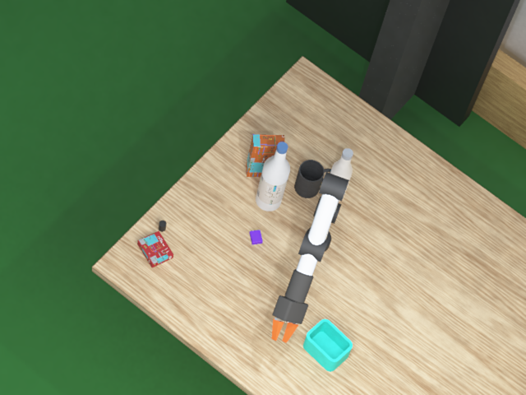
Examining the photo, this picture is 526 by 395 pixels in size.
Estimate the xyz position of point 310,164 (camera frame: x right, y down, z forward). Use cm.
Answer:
(13.8, -9.5, 480.8)

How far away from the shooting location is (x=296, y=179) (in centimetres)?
481.4

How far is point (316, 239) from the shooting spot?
431.6cm

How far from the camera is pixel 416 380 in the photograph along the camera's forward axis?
180.72 inches

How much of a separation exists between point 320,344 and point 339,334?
0.08 m

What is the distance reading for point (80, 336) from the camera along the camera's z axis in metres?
5.46

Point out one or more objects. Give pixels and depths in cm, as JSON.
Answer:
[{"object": "bottle", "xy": [274, 179], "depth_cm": 464.1}, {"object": "bin", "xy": [327, 345], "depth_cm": 460.6}]

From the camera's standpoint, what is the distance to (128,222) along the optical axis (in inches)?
224.16

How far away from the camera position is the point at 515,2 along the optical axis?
213.76 inches

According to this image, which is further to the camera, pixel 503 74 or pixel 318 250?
pixel 503 74

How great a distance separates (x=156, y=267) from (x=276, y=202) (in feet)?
1.31

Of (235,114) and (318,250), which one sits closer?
(318,250)

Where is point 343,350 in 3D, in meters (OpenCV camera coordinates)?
(0.224, 0.426, 4.602)

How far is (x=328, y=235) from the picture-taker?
474.2 centimetres

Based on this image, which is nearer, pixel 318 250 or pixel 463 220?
pixel 318 250

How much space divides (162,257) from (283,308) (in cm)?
48.3

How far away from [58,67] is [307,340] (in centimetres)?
188.2

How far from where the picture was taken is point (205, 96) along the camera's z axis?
5.99 metres
